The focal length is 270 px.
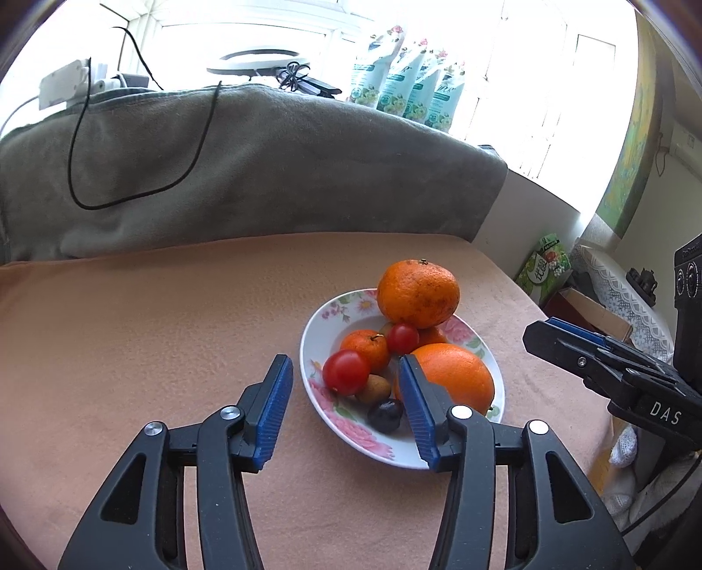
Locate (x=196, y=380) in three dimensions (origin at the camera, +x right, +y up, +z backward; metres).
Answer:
(-0.116, -0.069, -0.178)

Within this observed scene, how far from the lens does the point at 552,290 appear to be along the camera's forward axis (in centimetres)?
64.2

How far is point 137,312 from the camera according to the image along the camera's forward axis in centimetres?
20.4

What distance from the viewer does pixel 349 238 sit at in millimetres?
373

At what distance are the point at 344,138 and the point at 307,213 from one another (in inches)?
4.06

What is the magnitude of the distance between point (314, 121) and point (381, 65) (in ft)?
0.91

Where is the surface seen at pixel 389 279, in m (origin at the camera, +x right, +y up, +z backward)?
(0.036, 0.010, -0.219)

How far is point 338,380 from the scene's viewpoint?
0.570ft

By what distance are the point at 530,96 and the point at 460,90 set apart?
4.563 feet

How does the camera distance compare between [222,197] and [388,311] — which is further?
[222,197]

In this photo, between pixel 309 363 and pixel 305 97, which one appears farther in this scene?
pixel 305 97

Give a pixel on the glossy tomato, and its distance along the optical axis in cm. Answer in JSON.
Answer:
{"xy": [345, 373], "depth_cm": 17.4}

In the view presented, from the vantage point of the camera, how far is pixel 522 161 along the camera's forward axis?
1.43 meters

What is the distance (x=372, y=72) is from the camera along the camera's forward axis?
0.37 m

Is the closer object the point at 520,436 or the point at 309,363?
the point at 520,436

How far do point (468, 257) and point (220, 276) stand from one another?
397 mm

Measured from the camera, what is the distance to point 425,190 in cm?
38.0

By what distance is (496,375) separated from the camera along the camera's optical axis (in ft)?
0.69
